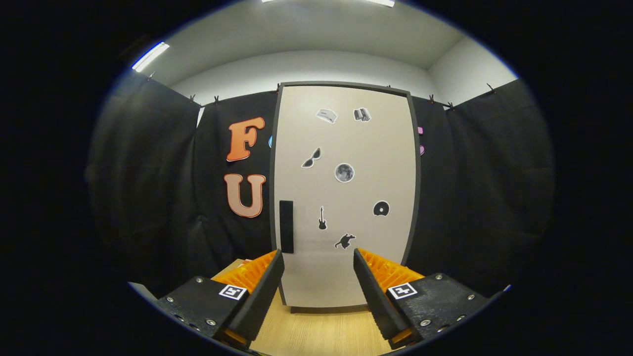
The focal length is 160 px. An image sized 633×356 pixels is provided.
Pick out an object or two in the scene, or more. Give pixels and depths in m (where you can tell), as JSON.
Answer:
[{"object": "table", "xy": [317, 331]}, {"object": "dark vertical handle", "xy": [286, 226], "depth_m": 0.363}, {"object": "shoe cabinet", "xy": [345, 195], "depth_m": 0.372}]

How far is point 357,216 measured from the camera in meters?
0.374

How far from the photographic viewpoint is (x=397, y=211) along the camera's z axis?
1.220ft

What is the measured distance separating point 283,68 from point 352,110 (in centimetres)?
124.1

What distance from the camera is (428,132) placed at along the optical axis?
2.886 feet

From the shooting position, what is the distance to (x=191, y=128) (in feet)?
2.844

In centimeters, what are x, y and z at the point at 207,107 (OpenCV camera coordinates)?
(-92.0, -72.1, 93.9)

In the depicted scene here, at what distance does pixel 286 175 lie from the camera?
0.372 meters

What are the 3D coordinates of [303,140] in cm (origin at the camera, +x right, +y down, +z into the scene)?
(-4.1, -12.0, 37.0)

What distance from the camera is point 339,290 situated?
15.35 inches

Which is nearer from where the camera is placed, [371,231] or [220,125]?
[371,231]

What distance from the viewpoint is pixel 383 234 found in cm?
37.5

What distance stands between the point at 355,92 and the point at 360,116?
0.299 ft

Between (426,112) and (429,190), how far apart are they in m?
0.643

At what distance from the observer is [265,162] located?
911mm

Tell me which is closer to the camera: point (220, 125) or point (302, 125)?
point (302, 125)

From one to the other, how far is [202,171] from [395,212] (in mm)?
1169

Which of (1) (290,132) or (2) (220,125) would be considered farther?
(2) (220,125)
